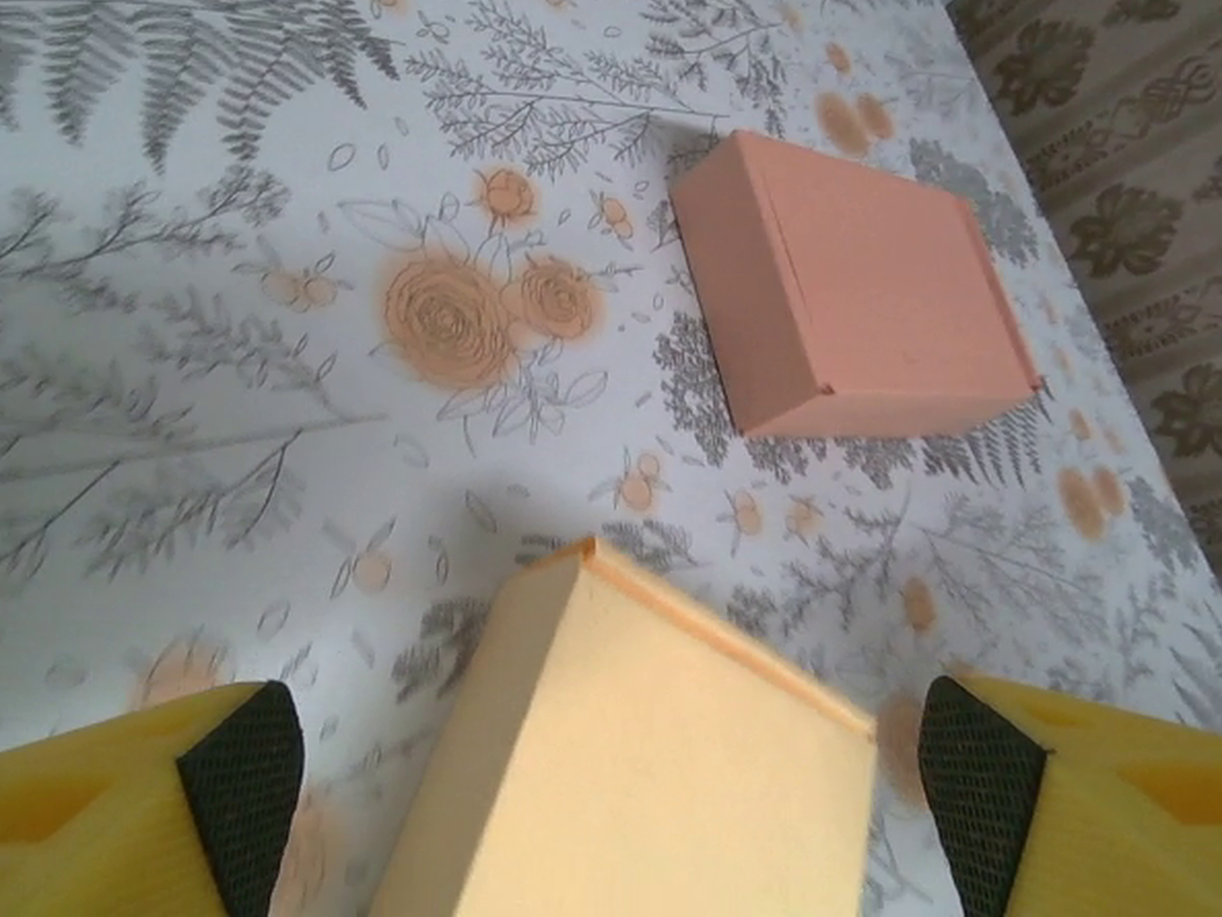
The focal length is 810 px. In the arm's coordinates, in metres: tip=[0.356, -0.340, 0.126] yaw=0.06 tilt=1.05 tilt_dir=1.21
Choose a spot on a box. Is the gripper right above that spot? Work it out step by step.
Box: at (860, 320)
Going straight down, the gripper lands at: (318, 767)
Error right in the image: about 0.157 m
Error up in the image: about 0.147 m
Image right, in the arm's axes = (cos(yaw), sin(yaw)) = (cos(0.06), sin(0.06)) = (0.998, 0.060)
Image up, in the arm's axes = (-sin(yaw), cos(yaw)) = (-0.060, 0.998)
Move = error right * image right + error up * image up = 0.157 * (0.998, 0.060) + 0.147 * (-0.060, 0.998) = (0.148, 0.156) m
Goal = tip + move = (0.356, -0.340) + (0.148, 0.156) = (0.504, -0.184) m
Distance to move = sqrt(0.148^2 + 0.156^2) = 0.215 m
Lined up (within 0.02 m)? 0.215 >= 0.02, so no
